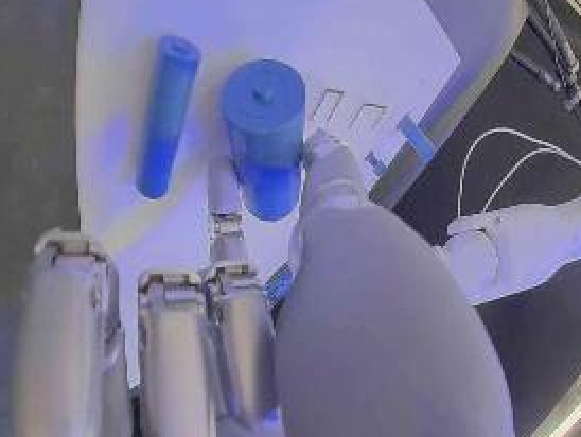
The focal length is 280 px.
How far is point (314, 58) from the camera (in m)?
0.137
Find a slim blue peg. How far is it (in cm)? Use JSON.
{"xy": [166, 113], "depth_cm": 8.4}
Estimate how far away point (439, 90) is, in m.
0.316
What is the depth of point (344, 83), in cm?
17.1
